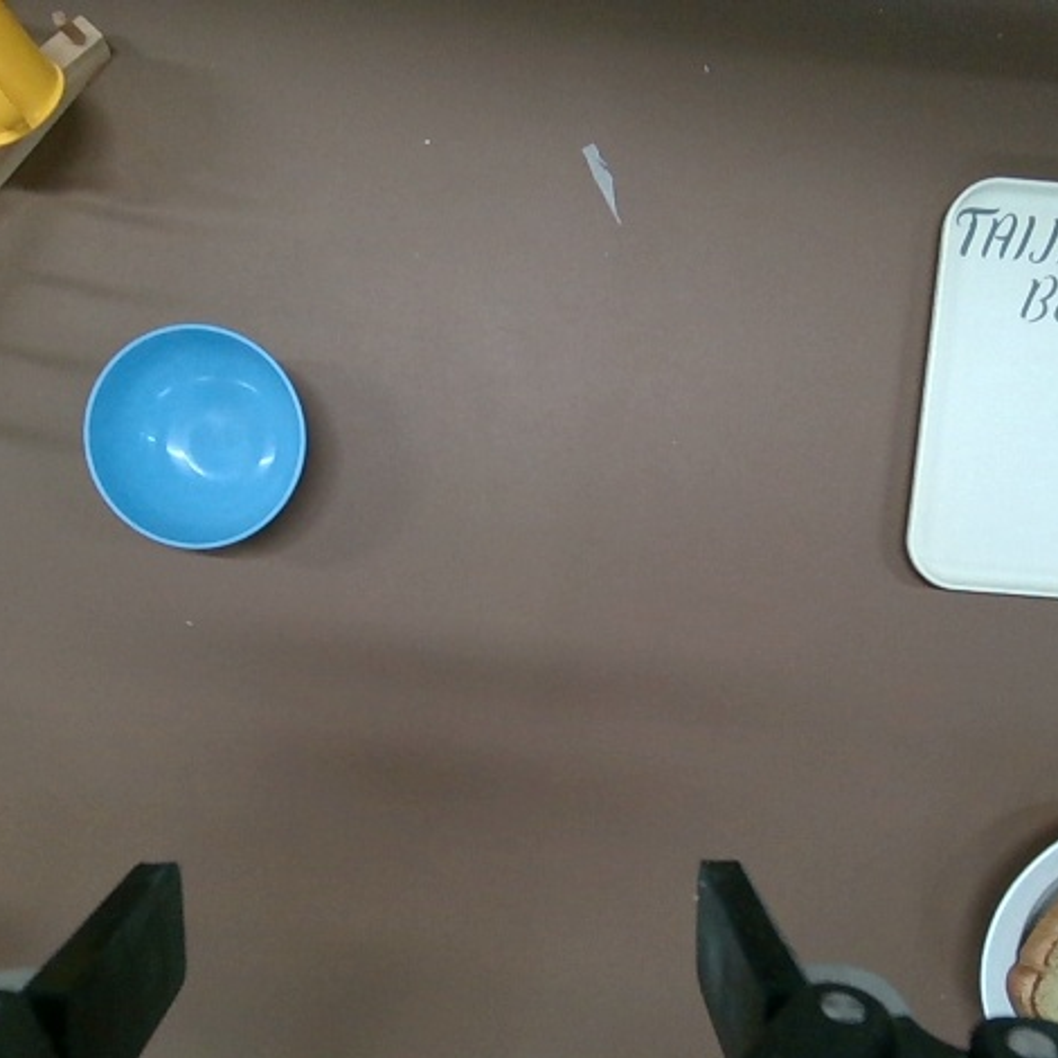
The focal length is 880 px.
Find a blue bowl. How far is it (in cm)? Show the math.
Pixel: (192, 410)
Opposite edges: (194, 325), (194, 548)
Size in pixels = 548 - 325 = 223 px
True size ≈ 13.5 cm
Depth = focal length * true size / size in pixels = 880 * 13.5 / 223 = 53.3 cm
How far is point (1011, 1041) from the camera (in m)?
0.10
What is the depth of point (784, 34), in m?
0.55
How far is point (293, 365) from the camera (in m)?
0.57
